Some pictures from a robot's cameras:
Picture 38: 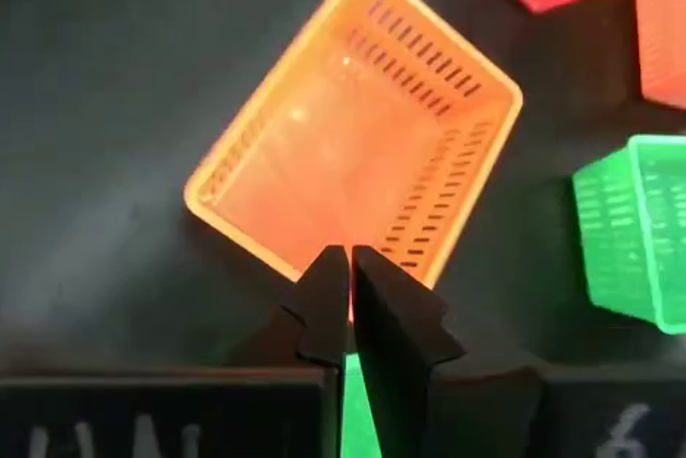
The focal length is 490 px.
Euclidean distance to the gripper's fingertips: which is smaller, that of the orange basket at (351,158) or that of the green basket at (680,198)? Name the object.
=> the orange basket
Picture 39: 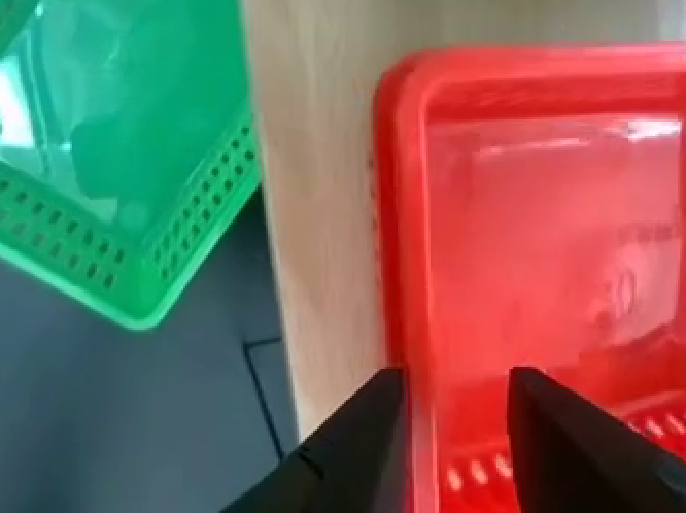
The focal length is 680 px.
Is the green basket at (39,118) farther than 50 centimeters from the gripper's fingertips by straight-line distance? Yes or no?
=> no
